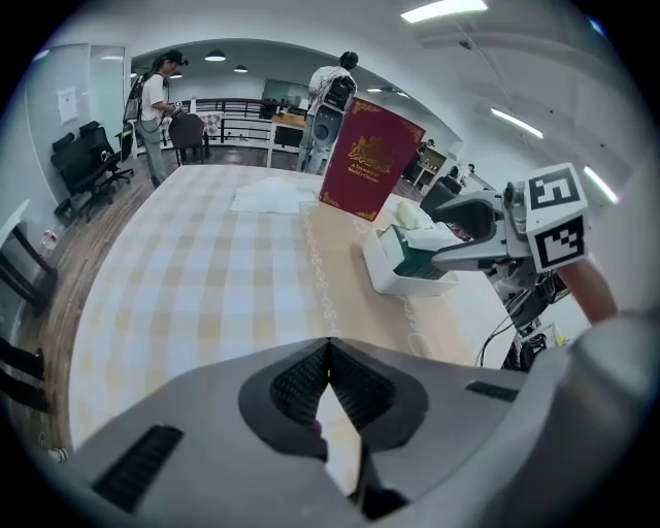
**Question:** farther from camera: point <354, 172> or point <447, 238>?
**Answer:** Point <354, 172>.

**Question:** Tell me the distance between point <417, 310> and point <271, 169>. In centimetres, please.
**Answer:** Around 60.5 cm.

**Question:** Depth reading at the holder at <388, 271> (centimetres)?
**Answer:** Around 25.0 cm.

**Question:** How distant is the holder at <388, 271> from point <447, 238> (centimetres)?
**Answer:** Around 14.3 cm.

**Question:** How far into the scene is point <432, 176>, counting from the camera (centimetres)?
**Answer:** Around 429.8 cm.

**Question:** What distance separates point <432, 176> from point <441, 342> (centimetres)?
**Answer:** Around 602.1 cm.

